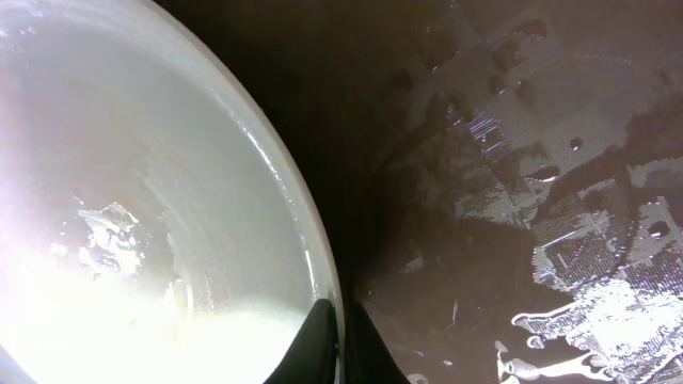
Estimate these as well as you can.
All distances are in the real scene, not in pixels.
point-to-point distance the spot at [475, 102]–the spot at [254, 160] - 0.060 m
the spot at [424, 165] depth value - 0.088 m
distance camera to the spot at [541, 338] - 0.093 m
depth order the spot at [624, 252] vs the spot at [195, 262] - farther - the spot at [195, 262]
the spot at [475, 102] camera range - 0.082 m
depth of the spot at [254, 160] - 0.099 m
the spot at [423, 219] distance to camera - 0.092 m
